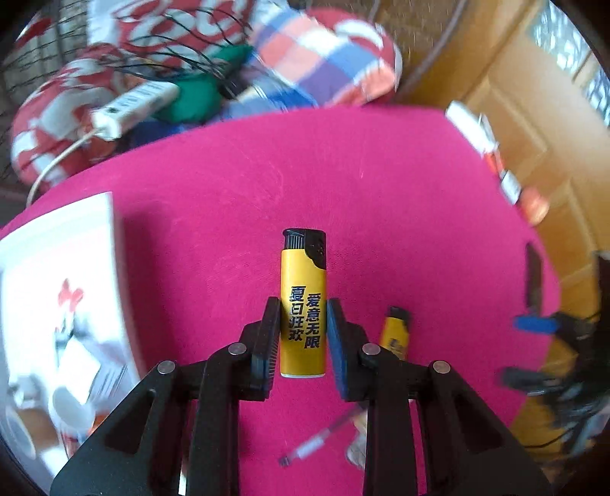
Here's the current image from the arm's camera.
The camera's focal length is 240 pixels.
Q1. Estimate how far the spot at (x=228, y=87) lies from the spot at (x=134, y=321) in the physical scene. Measure in mm.
A1. 377

Q2. What is the depth value of the spot at (x=228, y=87), in mm?
A2. 319

Q3. Which is the more distant of the spot at (x=400, y=60) and the spot at (x=134, y=321)?
A3. spot at (x=400, y=60)

Q4. From where the camera stands, is the spot at (x=211, y=352) or the spot at (x=132, y=125) closer?
A4. spot at (x=211, y=352)

Q5. For the log: distance between the spot at (x=211, y=352) and the spot at (x=400, y=60), in mm?
A5. 491

Q6. How far away from the viewer does the spot at (x=197, y=278) sit, in mm?
A6. 175

Q7. How far away does the spot at (x=200, y=153) sit from the point where this was shot, in mm?
A7. 220

Q8. From the spot at (x=197, y=278), how far is the spot at (x=132, y=125), in mm?
A8. 219

